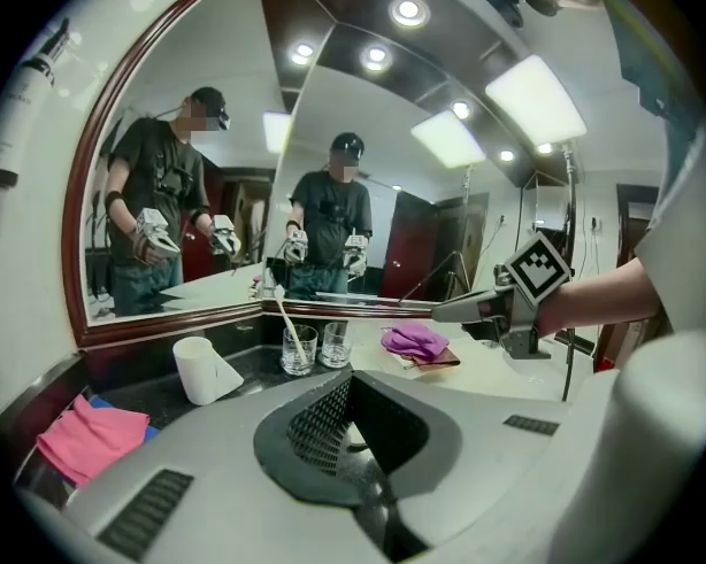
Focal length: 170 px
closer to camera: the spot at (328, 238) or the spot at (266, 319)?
spot at (266, 319)
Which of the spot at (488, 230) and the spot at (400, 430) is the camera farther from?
spot at (488, 230)
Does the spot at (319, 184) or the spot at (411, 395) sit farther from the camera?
spot at (319, 184)
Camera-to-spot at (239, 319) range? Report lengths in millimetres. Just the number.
350
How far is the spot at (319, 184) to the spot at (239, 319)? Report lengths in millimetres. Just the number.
941
